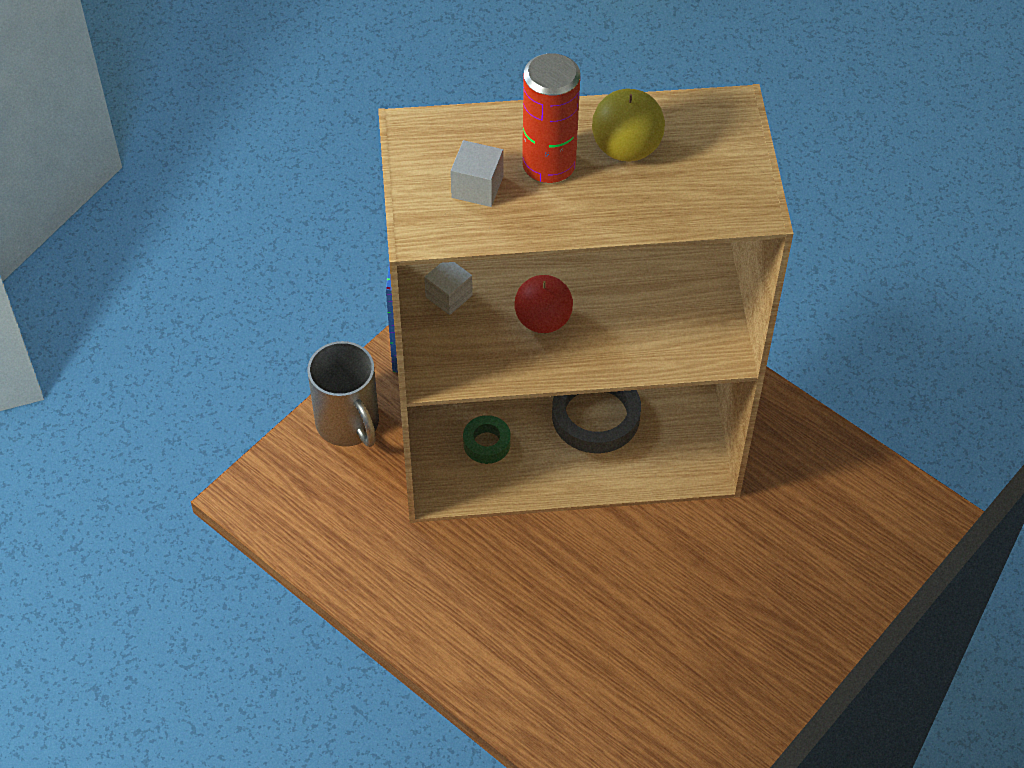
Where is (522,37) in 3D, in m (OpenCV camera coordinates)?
(0.021, -0.690, 3.758)

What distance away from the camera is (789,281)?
3.42 metres

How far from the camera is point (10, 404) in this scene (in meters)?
3.24

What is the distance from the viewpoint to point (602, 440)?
224.0 centimetres

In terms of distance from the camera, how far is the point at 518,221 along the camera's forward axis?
1832mm

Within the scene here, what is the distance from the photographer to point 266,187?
3.53 metres

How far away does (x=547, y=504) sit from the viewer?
2.22 meters

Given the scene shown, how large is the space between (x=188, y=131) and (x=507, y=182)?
1.88 m

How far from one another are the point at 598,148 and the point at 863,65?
197.1 cm

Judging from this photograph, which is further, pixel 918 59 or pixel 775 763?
pixel 918 59

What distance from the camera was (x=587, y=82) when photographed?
12.107 feet

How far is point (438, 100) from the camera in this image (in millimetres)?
3661

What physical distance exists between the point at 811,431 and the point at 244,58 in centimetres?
182.8

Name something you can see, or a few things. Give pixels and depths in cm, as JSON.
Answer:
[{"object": "cube", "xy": [477, 173], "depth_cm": 181.2}]

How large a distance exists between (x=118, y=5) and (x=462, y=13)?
0.69 m

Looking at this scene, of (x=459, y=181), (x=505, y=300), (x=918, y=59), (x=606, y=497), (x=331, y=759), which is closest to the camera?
(x=459, y=181)

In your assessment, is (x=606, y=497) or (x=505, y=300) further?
(x=606, y=497)

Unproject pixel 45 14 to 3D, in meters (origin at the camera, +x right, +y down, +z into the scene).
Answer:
(-0.776, -0.614, 3.139)
